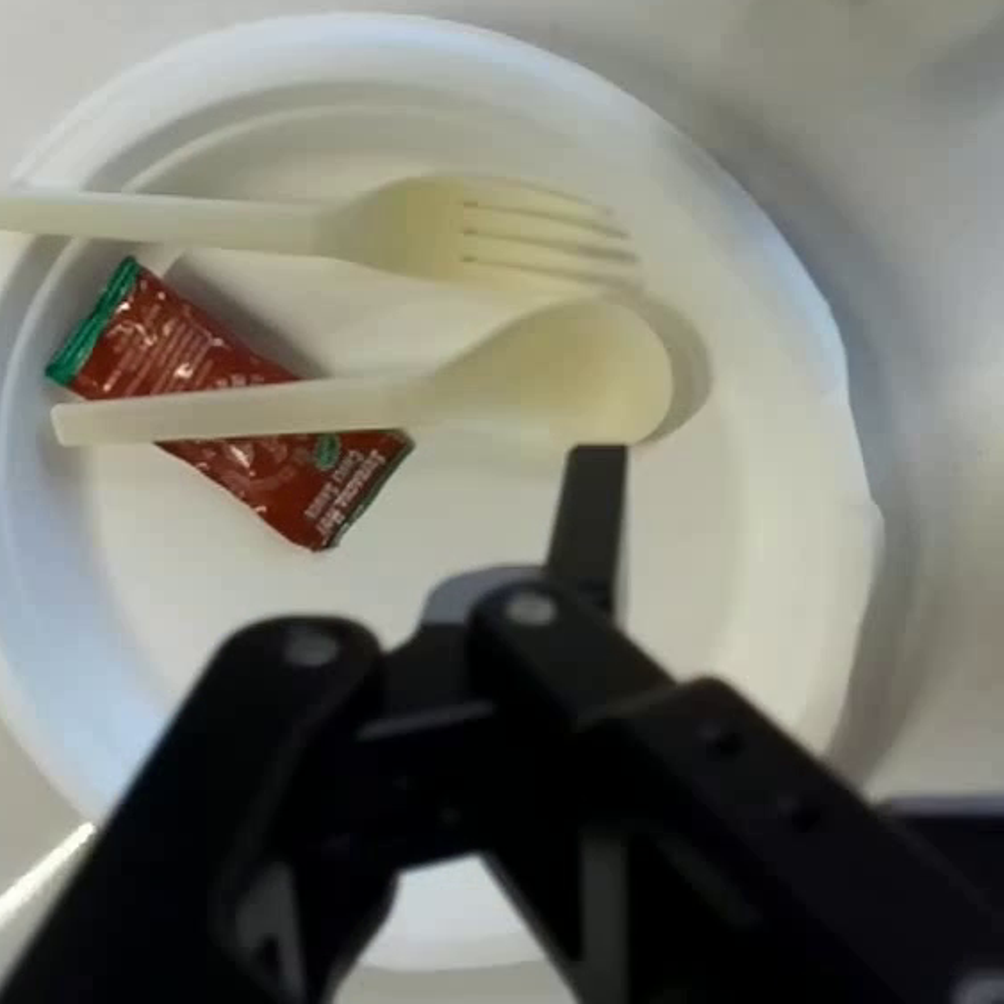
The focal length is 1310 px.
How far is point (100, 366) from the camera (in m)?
0.302
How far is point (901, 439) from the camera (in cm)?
29.8
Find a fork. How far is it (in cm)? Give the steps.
Location: (485, 230)
Endpoints: (8, 190), (629, 242)
Size in the image = sqrt((629 - 8)^2 + (242 - 190)^2) = 623 px
Physical size ≈ 13.4 cm
Distance = focal length * physical size / size in the image = 1310 * 13.4 / 623 = 28.2 cm
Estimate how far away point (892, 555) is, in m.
0.304
